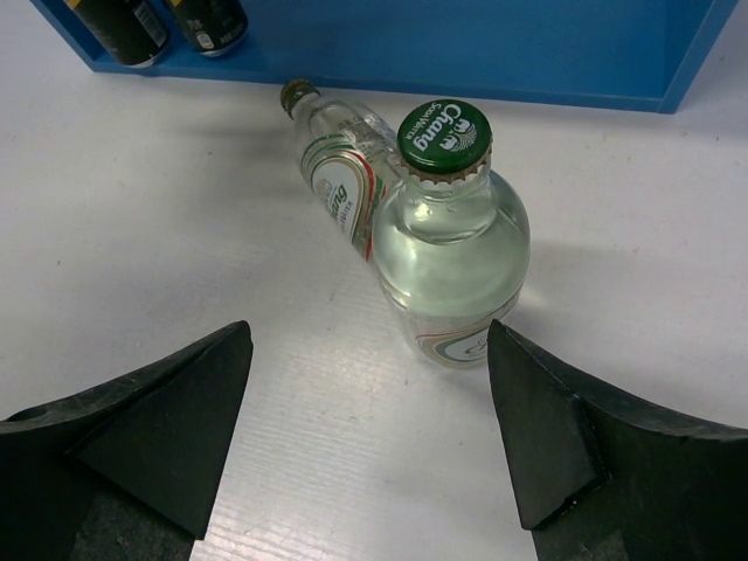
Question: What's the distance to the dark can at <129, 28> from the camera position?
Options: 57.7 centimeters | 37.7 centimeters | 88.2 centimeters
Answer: 37.7 centimeters

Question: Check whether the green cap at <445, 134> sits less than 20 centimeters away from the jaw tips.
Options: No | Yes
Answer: Yes

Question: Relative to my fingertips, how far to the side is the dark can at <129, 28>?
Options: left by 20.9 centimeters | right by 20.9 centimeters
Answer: left by 20.9 centimeters

